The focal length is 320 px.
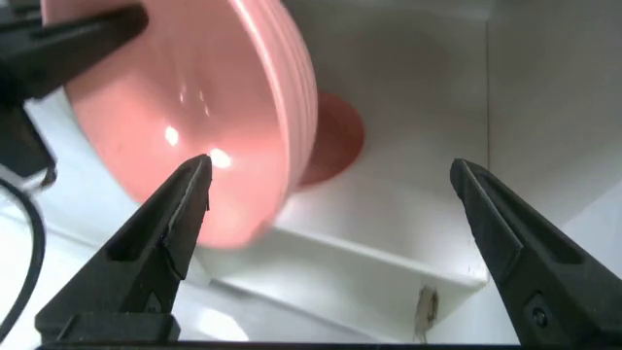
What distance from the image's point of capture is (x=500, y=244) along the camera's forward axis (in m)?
0.091

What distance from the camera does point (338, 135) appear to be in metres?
0.376

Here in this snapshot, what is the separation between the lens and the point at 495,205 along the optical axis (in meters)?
0.096

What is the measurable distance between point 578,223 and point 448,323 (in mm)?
235

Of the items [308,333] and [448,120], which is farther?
[308,333]

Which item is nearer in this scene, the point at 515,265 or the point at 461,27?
the point at 515,265

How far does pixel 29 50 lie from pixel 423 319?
0.496 meters

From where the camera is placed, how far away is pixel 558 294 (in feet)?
0.229

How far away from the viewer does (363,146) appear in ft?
1.351

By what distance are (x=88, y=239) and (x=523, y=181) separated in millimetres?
579

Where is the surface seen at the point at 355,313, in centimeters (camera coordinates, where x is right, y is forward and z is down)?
(7.6, 53.0, 23.1)

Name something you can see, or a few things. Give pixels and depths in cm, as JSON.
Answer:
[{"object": "cabinet shelf", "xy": [408, 203], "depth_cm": 35.5}, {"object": "red dish", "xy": [342, 136], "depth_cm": 37.6}]

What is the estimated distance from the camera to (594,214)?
0.150 m

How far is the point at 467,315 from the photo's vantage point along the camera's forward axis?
0.303 m

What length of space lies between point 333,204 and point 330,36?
373 millimetres

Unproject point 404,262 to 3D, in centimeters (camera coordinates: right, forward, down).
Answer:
(9.4, 31.2, 8.5)

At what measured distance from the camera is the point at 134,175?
19.6 cm

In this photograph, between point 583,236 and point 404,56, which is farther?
point 404,56
